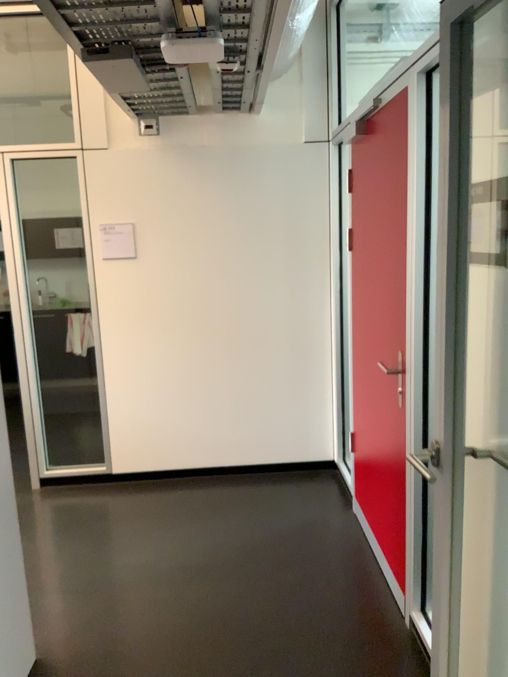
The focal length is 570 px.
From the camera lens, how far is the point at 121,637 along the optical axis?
232 centimetres

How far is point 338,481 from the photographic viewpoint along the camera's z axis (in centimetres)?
367

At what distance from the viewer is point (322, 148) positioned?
3531 mm

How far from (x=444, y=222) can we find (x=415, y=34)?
77.3 inches

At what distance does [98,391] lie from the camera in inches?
146

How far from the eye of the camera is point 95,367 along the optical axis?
3721 millimetres

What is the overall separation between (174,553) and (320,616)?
87 centimetres

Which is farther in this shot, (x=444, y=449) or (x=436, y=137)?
(x=436, y=137)

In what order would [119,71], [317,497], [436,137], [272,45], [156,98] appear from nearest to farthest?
[436,137], [119,71], [272,45], [156,98], [317,497]

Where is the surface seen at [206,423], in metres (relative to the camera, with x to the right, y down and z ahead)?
(-0.31, 0.62, 3.79)

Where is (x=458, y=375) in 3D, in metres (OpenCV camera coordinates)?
(0.50, 0.11, 1.39)

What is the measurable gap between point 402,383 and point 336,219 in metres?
1.52

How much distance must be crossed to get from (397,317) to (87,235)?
2.10 metres

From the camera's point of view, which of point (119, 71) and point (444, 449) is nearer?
point (444, 449)

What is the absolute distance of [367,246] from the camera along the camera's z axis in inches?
102

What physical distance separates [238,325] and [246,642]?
192 cm

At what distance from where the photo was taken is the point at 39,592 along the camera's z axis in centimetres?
253

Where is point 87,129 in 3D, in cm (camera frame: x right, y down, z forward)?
(-101, -122, 344)

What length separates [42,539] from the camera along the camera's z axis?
3.09 metres

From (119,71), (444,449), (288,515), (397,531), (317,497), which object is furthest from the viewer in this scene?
(317,497)

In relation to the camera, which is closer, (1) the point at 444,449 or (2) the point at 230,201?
(1) the point at 444,449

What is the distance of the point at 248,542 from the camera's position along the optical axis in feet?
9.86

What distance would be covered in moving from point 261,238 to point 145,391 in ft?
4.12
